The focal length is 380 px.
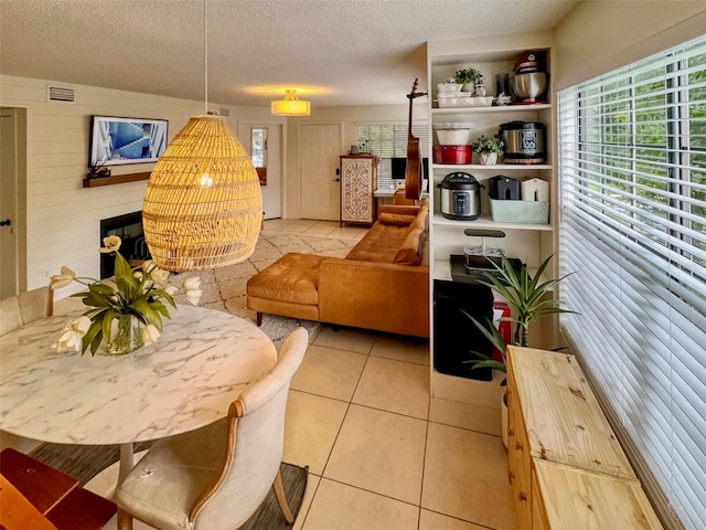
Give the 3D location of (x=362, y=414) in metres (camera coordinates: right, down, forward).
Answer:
(0.06, 0.90, 2.28)

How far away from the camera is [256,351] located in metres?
1.60

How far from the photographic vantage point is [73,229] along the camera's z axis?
4020 millimetres

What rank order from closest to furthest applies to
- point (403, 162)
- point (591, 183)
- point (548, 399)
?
point (548, 399)
point (591, 183)
point (403, 162)

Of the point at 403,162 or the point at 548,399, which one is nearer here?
the point at 548,399

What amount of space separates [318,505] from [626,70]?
6.96 ft

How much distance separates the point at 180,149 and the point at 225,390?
876 mm

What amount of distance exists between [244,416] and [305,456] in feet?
3.39

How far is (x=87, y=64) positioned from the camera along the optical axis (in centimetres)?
297

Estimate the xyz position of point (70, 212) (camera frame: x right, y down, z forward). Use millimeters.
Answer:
(-2961, -548, 3955)

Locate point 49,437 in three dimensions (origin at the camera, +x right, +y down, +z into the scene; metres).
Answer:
(-0.87, 0.50, 1.08)

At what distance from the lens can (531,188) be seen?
7.33ft

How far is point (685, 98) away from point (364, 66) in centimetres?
257

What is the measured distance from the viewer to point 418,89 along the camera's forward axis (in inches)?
191

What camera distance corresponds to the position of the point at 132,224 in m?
4.89

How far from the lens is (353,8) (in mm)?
1795

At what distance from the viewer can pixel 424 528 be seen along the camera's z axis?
5.16 ft

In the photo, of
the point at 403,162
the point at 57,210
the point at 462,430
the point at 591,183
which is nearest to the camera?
the point at 591,183

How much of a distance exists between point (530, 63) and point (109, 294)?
7.77ft

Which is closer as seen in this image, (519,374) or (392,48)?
(519,374)

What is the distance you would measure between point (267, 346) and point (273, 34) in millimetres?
1801

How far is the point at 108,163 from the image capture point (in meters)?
4.30
